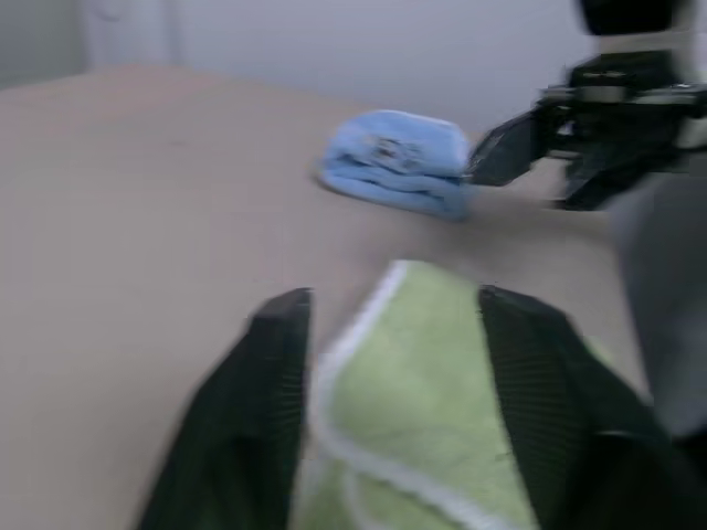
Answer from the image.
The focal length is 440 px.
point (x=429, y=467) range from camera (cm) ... 18.3
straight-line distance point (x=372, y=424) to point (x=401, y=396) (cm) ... 2.3
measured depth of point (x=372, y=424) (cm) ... 19.9
